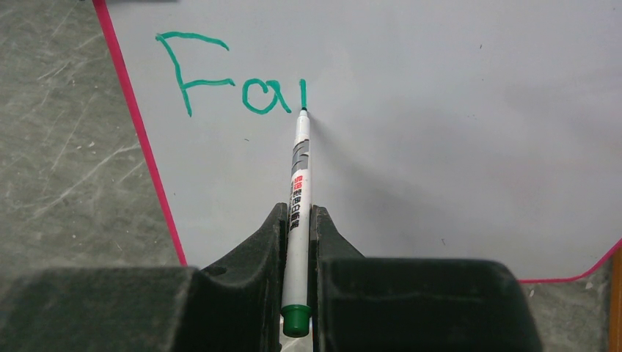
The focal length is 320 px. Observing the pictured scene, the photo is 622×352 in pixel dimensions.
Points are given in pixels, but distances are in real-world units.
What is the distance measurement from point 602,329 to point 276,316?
0.457 m

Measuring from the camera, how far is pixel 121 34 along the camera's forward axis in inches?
6.55

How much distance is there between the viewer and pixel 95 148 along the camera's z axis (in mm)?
358

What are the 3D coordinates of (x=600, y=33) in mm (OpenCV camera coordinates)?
(162, -81, 181)

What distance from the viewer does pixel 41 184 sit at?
34.3 centimetres

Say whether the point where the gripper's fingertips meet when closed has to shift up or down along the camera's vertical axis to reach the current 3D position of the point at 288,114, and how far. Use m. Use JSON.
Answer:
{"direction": "up", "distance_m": 0.057}

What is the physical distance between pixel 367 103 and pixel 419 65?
0.037m

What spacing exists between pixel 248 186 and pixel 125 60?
0.360ft

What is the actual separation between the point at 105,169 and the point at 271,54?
282 mm

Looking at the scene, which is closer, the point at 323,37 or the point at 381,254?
the point at 323,37

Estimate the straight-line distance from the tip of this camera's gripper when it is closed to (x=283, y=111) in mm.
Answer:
79

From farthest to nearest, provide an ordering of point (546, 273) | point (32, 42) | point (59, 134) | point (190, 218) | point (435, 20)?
1. point (32, 42)
2. point (59, 134)
3. point (546, 273)
4. point (190, 218)
5. point (435, 20)

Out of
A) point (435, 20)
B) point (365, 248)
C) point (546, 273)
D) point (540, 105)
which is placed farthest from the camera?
point (546, 273)

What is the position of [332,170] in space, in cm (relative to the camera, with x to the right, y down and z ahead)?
(1.1, -0.3, 23.2)

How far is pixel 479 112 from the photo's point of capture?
209 millimetres

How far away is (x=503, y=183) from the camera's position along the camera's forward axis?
0.822 feet

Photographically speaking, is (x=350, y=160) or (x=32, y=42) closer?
(x=350, y=160)

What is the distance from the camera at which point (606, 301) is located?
0.371 m

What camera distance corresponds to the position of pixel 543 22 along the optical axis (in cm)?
17.5

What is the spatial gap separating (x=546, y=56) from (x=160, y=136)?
0.799 feet

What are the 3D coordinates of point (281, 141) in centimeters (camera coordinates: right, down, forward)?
(-2.4, -2.2, 21.3)

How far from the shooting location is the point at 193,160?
219 millimetres

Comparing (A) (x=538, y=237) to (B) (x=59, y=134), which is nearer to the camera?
(A) (x=538, y=237)

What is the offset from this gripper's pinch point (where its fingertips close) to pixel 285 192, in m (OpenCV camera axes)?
(-0.018, -0.005, 0.092)

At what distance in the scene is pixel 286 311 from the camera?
3.72 inches

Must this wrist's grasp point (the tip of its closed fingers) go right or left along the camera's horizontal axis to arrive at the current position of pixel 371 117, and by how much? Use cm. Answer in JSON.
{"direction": "right", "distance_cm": 4.1}

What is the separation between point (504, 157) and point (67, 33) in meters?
0.499
